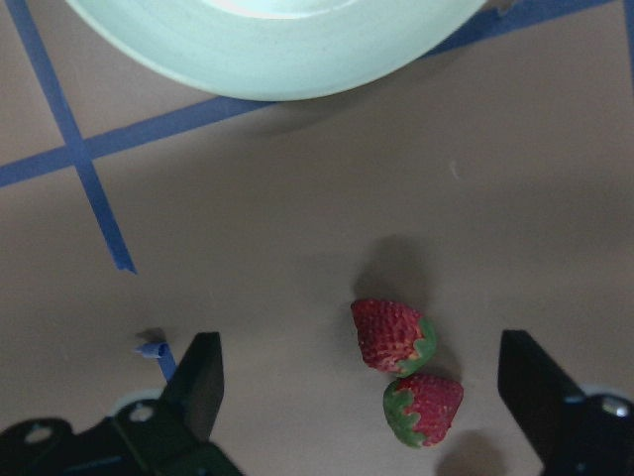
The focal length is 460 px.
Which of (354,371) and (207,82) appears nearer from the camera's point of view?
(207,82)

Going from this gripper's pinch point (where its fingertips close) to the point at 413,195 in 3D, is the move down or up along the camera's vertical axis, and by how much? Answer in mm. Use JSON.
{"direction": "up", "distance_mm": 56}

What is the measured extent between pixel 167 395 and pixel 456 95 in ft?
0.48

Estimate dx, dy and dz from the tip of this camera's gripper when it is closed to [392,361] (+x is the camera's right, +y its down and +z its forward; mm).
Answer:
(16, 12, 29)

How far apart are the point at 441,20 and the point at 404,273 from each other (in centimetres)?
10.3

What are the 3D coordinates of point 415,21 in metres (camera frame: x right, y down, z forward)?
(0.032, -0.075, 0.160)

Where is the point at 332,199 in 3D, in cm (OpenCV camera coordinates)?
(0.3, -1.6, 20.2)

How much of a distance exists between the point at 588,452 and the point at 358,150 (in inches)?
5.51

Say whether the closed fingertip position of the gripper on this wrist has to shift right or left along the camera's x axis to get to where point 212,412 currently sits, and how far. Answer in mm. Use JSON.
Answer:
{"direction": "left", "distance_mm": 44}

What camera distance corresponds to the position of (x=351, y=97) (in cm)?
18.8

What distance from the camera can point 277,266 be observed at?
0.712 feet

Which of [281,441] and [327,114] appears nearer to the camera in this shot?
[327,114]

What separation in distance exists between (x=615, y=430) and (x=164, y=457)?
0.09 meters

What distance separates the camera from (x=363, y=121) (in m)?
0.19

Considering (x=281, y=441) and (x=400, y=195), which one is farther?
(x=281, y=441)

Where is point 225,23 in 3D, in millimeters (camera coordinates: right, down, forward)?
(-38, -82, 178)

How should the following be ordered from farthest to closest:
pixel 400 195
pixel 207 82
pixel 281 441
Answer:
pixel 281 441
pixel 400 195
pixel 207 82

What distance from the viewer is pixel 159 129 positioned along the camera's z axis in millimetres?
207

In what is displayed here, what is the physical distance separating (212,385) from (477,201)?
12.6cm

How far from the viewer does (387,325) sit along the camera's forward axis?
0.19m

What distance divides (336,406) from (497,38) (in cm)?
18.1

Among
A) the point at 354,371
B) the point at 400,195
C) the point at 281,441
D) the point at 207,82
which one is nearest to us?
the point at 207,82

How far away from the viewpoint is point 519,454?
22.4 centimetres

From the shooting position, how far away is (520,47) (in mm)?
172

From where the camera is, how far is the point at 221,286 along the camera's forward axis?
0.740 feet

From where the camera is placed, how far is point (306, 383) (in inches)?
9.20

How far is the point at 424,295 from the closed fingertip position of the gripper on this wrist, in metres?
0.06
